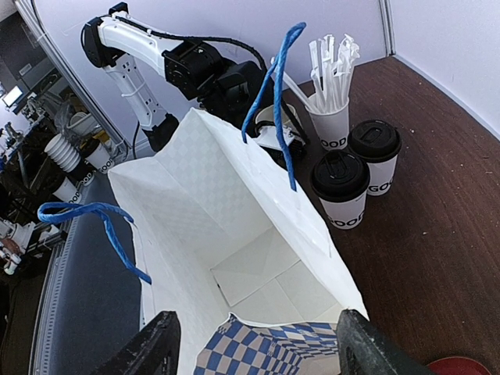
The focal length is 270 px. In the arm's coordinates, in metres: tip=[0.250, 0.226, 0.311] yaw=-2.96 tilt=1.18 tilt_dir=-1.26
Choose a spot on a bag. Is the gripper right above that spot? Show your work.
Bag: at (228, 241)
Going straight down, the gripper lands at: (326, 364)
Gap right in the picture ≈ -0.130 m
Gap up in the picture ≈ 0.204 m
Picture right, in the arm's axes = (cos(yaw), sin(yaw)) = (cos(-2.96), sin(-2.96)) = (-0.984, -0.181)
Picture up, in the arm's axes = (-sin(yaw), cos(yaw)) = (0.181, -0.984)
Move = gap right × picture right + gap up × picture up = -0.130 × (-0.984, -0.181) + 0.204 × (0.181, -0.984) = (0.165, -0.177) m
Target = tip + move = (0.250, 0.226) + (0.165, -0.177) = (0.415, 0.049) m
Length of the move = √(0.165² + (-0.177)²) = 0.242 m
Lined up (within 0.02 m)? 0.242 ≥ 0.02, so no
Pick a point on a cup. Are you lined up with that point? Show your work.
Cup: at (341, 175)
Going straight down, the gripper lands at: (326, 364)
Gap right in the picture ≈ 0.066 m
Gap up in the picture ≈ 0.228 m
Picture right, in the arm's axes = (cos(yaw), sin(yaw)) = (cos(-2.96), sin(-2.96)) = (-0.984, -0.181)
Picture up, in the arm's axes = (-sin(yaw), cos(yaw)) = (0.181, -0.984)
Move = gap right × picture right + gap up × picture up = 0.066 × (-0.984, -0.181) + 0.228 × (0.181, -0.984) = (-0.024, -0.236) m
Target = tip + move = (0.250, 0.226) + (-0.024, -0.236) = (0.226, -0.010) m
Length of the move = √((-0.024)² + (-0.236)²) = 0.237 m
Lined up (within 0.02 m)? 0.237 ≥ 0.02, so no
